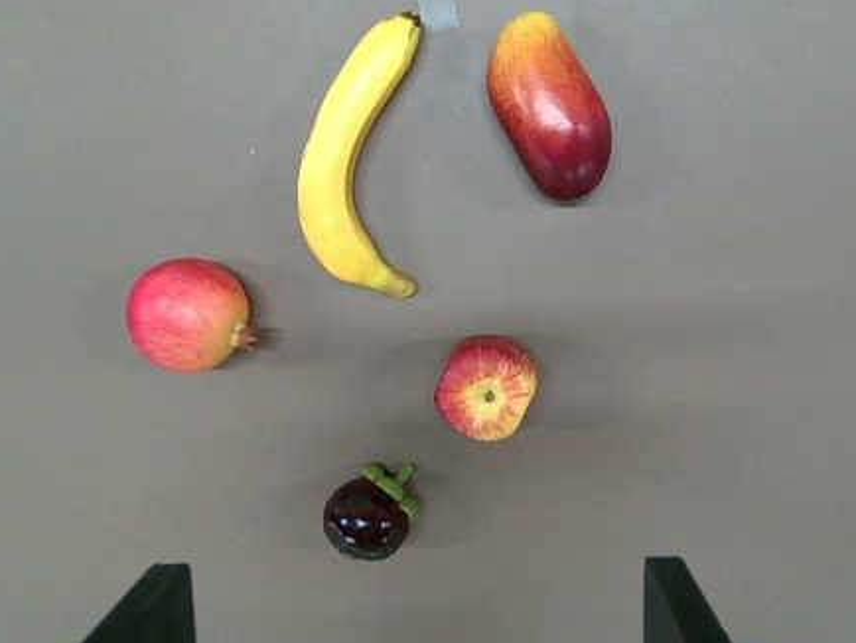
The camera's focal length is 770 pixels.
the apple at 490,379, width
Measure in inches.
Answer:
Width-wise, the apple at 490,379 comes in at 2.3 inches.
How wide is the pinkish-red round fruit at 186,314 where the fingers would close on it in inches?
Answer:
The true width of the pinkish-red round fruit at 186,314 is 3.0 inches.
